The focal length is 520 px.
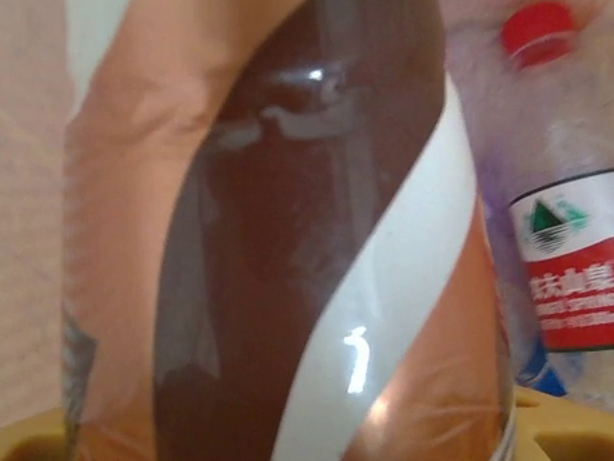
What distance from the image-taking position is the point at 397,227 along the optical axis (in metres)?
0.054

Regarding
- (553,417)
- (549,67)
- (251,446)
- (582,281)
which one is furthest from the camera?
(549,67)

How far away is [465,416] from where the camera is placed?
5.4cm

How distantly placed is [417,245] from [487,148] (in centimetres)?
23.1

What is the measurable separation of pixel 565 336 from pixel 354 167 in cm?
18.5

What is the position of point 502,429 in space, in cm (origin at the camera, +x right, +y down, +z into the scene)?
(2.1, 2.2, 5.7)

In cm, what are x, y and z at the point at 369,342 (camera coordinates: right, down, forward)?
(0.6, 1.1, 5.2)

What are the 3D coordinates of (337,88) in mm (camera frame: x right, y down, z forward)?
(3, -15, 54)

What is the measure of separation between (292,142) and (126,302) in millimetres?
24

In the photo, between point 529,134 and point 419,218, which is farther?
point 529,134

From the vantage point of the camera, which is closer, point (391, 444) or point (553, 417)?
point (391, 444)

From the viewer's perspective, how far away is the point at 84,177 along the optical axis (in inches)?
2.24

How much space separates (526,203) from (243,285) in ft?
0.640

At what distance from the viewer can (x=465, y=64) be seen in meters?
0.266

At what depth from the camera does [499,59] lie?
0.258 m

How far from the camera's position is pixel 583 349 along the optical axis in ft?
0.651

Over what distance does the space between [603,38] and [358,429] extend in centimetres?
25.3

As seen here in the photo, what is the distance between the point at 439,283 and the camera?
55 millimetres

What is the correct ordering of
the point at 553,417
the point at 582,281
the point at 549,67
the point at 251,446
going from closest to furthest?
1. the point at 251,446
2. the point at 553,417
3. the point at 582,281
4. the point at 549,67

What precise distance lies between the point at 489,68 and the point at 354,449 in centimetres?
25.1

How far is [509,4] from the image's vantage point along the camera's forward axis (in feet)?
0.778

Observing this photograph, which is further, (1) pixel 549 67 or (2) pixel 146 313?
(1) pixel 549 67

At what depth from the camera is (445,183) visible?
5.7 cm
